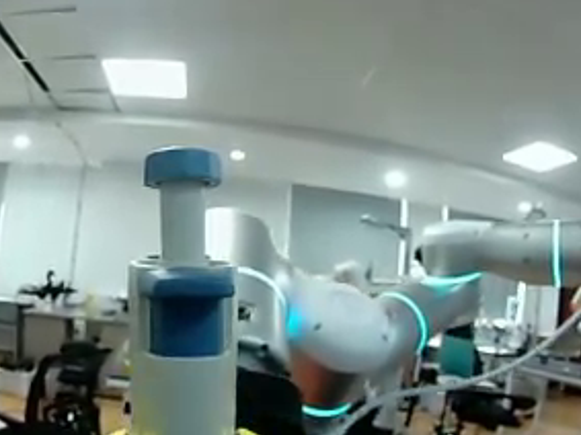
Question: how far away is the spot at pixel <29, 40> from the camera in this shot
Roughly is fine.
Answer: 2.3m

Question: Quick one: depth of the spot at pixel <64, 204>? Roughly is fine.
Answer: 4.8m

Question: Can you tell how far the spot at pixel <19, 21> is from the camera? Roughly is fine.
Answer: 2.1m

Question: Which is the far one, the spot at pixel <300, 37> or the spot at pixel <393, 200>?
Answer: The spot at pixel <393, 200>

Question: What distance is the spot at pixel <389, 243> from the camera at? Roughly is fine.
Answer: 5.8m

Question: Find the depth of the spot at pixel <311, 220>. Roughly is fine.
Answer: 5.6m

